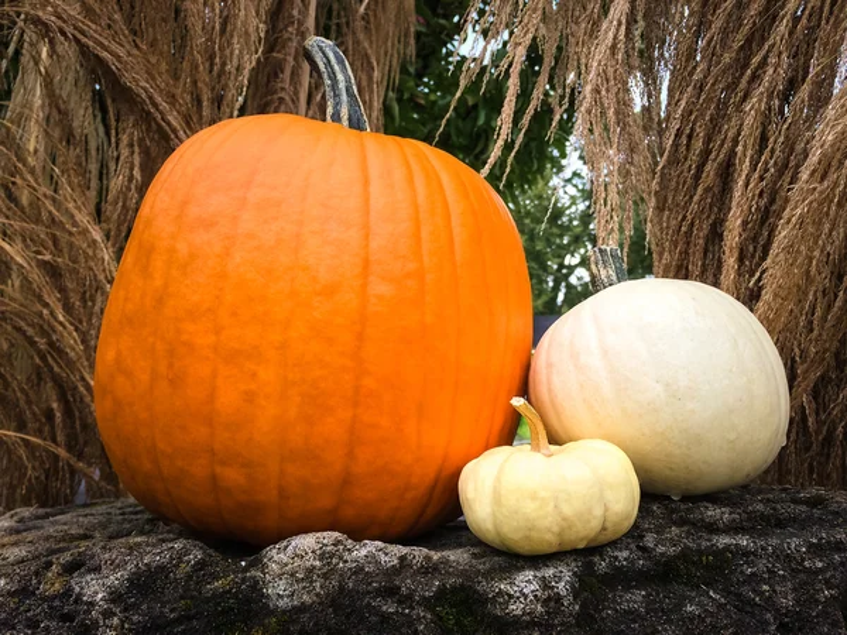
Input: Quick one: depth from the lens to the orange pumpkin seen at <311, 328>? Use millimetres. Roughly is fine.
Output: 711
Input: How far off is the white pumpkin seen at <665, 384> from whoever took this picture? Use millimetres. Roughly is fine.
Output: 738
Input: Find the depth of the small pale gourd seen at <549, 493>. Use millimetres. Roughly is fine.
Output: 665
